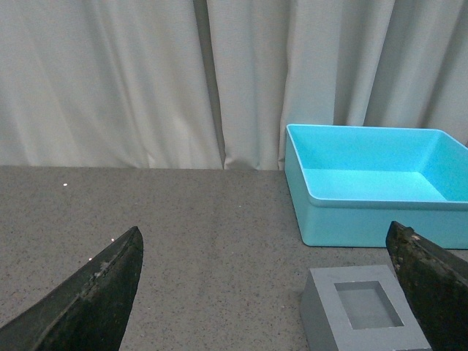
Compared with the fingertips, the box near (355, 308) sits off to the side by 4.5in right.
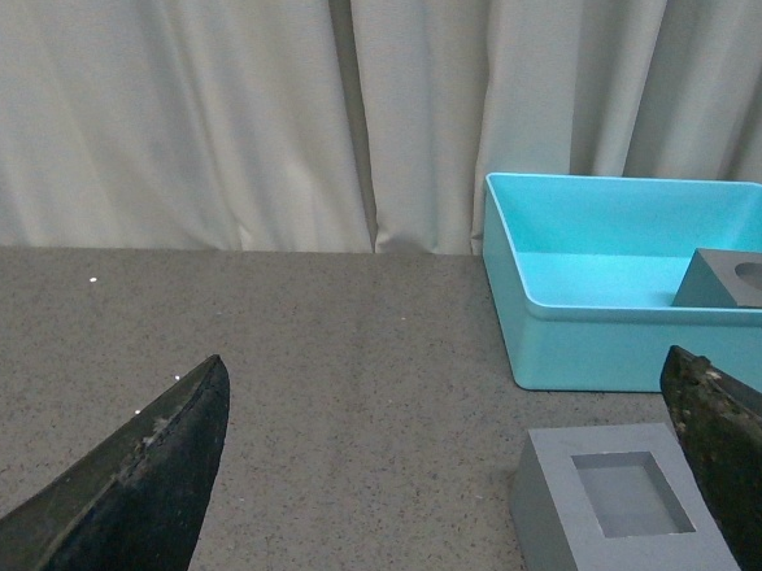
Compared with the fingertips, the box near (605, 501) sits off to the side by 4.5in right.
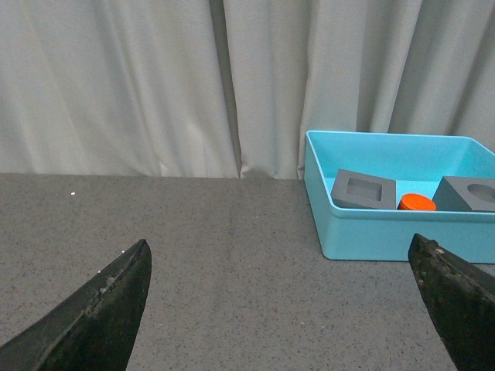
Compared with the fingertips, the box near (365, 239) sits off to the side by 6.0in right.
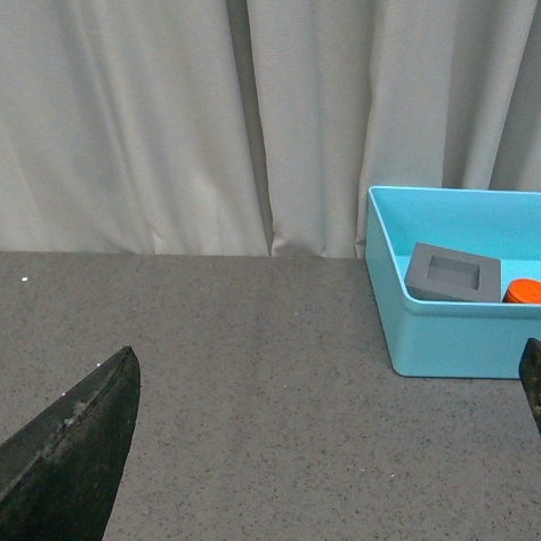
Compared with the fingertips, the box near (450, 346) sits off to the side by 5.8in right.
